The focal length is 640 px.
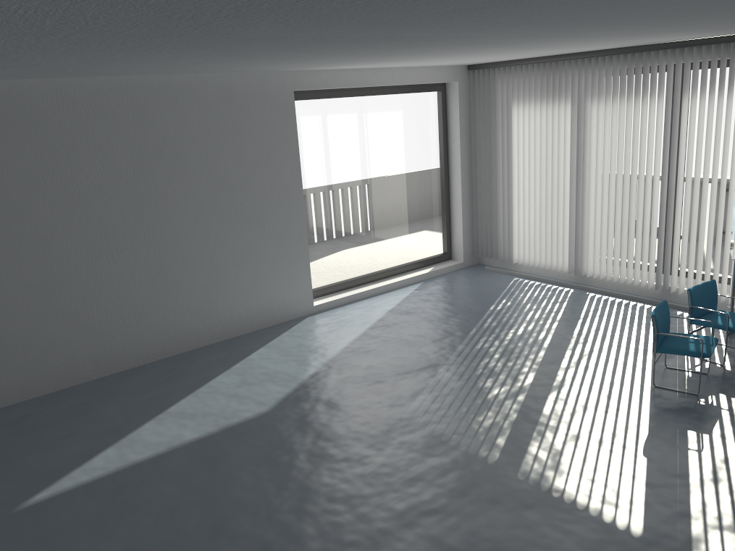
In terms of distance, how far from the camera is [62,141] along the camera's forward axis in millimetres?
6529

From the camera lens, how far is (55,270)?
669cm

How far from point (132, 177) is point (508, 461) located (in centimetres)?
489

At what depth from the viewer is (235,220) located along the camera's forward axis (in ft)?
25.9

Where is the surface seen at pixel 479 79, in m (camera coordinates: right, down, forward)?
(1.73, -3.03, 9.91)

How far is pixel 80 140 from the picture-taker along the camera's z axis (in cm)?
663

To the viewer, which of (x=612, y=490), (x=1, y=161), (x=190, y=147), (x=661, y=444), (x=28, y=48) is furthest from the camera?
(x=190, y=147)

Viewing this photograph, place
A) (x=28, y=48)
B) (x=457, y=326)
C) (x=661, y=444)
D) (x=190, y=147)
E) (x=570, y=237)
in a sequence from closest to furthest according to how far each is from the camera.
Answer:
1. (x=28, y=48)
2. (x=661, y=444)
3. (x=190, y=147)
4. (x=457, y=326)
5. (x=570, y=237)

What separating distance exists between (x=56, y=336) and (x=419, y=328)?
4123 millimetres

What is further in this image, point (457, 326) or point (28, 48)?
point (457, 326)

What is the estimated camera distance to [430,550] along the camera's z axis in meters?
4.08

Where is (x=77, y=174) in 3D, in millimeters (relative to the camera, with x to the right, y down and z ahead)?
(-3015, -1045, 6667)

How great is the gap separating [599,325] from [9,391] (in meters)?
6.58

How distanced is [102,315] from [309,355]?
2.32 m

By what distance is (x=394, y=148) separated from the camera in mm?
9716

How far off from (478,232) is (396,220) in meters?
1.53

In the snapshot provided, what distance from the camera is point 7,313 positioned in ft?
21.2

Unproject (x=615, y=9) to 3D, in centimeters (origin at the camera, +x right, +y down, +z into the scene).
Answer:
(146, -157, 379)

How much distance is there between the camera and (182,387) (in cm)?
676

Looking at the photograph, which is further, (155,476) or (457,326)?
(457,326)

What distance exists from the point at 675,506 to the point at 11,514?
4753 mm

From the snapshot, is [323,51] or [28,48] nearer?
[28,48]

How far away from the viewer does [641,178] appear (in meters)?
8.20
